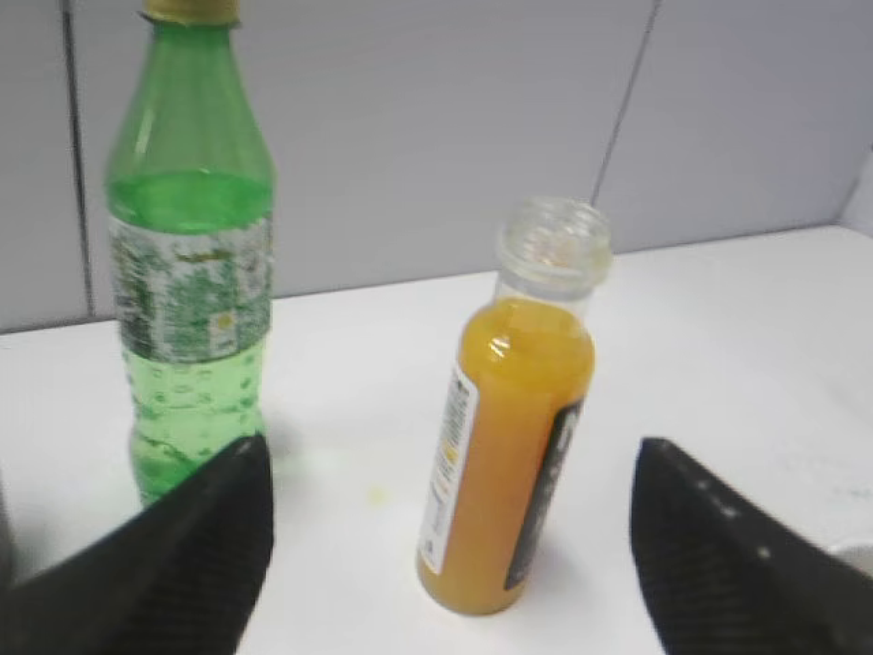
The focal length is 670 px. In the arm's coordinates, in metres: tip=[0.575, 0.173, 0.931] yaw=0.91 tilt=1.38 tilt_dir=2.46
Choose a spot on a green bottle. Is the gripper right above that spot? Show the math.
Green bottle: at (193, 273)
Where the gripper would land: below the image
Gap right in the image ≈ -0.093 m
Gap up in the image ≈ 0.141 m
Image right, in the arm's axes = (cos(yaw), sin(yaw)) = (cos(0.91), sin(0.91)) = (0.614, 0.790)
Image up, in the arm's axes = (-sin(yaw), cos(yaw)) = (-0.790, 0.614)
Move = gap right · image right + gap up · image up = -0.093 · (0.614, 0.790) + 0.141 · (-0.790, 0.614) = (-0.168, 0.013) m
Target = tip + move = (0.575, 0.173) + (-0.168, 0.013) = (0.407, 0.186) m
Length of the move = √((-0.168)² + 0.013²) = 0.169 m
Lined up (within 0.02 m)? 0.169 ≥ 0.02, so no
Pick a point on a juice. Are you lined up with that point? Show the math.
Juice: at (508, 464)
Where the gripper would land: below the image
Gap right in the image ≈ 0.033 m
Gap up in the image ≈ 0.098 m
Image right, in the arm's axes = (cos(yaw), sin(yaw)) = (cos(0.91), sin(0.91)) = (0.614, 0.790)
Image up, in the arm's axes = (-sin(yaw), cos(yaw)) = (-0.790, 0.614)
Move = gap right · image right + gap up · image up = 0.033 · (0.614, 0.790) + 0.098 · (-0.790, 0.614) = (-0.057, 0.086) m
Target = tip + move = (0.575, 0.173) + (-0.057, 0.086) = (0.518, 0.259) m
Length of the move = √((-0.057)² + 0.086²) = 0.103 m
Lined up (within 0.02 m)? 0.103 ≥ 0.02, so no
